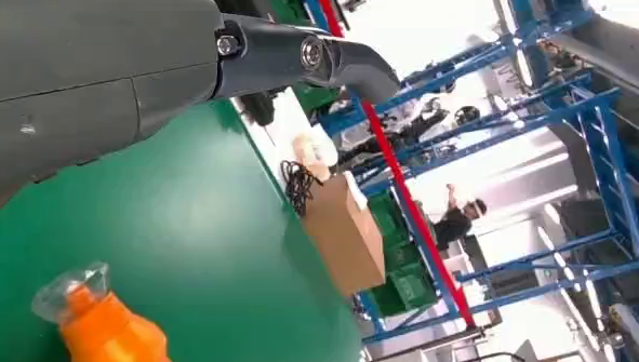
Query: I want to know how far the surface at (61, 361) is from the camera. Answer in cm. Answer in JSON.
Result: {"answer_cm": 32.0}
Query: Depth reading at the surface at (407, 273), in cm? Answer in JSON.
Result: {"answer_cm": 282.5}
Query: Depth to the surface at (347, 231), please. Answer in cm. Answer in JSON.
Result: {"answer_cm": 95.4}
